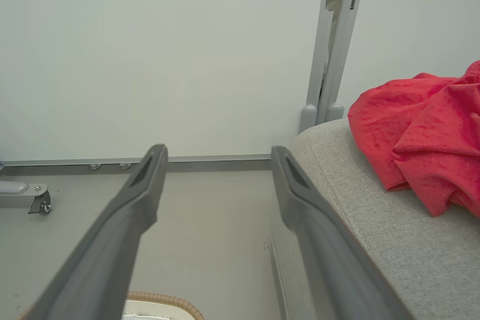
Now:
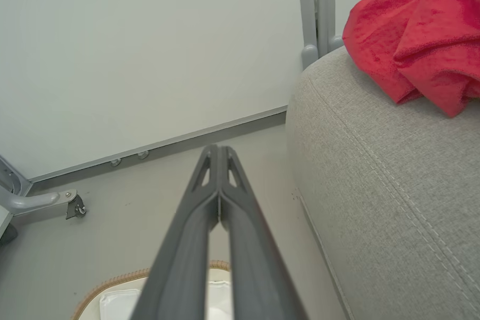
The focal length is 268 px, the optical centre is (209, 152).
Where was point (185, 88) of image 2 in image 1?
[186, 114]
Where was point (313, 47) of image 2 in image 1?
[313, 107]
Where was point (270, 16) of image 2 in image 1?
[282, 72]
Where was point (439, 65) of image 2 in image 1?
[432, 169]
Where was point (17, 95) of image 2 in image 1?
[17, 77]
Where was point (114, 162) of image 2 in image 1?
[93, 166]
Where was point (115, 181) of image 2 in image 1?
[90, 185]
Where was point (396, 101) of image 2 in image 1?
[387, 188]
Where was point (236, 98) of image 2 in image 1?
[232, 136]
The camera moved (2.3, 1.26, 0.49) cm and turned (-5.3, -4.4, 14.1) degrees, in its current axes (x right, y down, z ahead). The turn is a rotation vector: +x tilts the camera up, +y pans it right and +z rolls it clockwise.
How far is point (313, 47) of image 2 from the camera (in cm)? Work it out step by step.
Match in image 1: (313, 107)
Lens distortion: small
With the camera's turn undone = (313, 107) rotated by (5.3, 4.4, -14.1) degrees = (322, 51)
Parallax in x = 322 - 313 = 9 px, too small to triangulate
Depth ≈ 55.6 cm
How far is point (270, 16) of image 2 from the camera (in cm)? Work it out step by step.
Match in image 1: (282, 72)
Lens distortion: small
With the camera's turn undone = (282, 72) rotated by (5.3, 4.4, -14.1) degrees = (281, 23)
Parallax in x = 281 - 270 = 11 px
Pixels from centre = 281 - 209 = 72 px
Depth = (focal length * move right - pixels from centre * move ahead) / parallax = (268 * 2.3 - 72 * 0.49) / 11 = (616.4 - 35.28) / 11 = 581.12 / 11 = 52.8 cm
